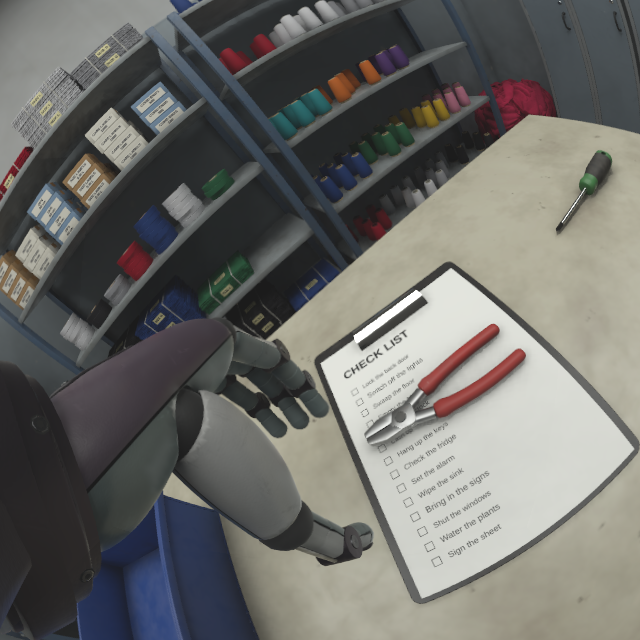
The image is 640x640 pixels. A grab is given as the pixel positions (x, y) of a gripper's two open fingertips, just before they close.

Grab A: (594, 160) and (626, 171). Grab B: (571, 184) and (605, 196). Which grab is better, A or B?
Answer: B

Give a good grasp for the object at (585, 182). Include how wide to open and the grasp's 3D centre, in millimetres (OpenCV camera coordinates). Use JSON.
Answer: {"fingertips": [[578, 178], [607, 189]], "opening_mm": 53, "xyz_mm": [393, -197, 284]}

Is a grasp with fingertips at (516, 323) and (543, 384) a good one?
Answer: No

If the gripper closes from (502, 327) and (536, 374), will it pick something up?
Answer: No

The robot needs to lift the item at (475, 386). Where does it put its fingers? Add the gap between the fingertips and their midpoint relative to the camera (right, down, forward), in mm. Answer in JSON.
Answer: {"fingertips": [[426, 369], [462, 421]], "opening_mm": 70, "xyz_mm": [119, 71, 272]}

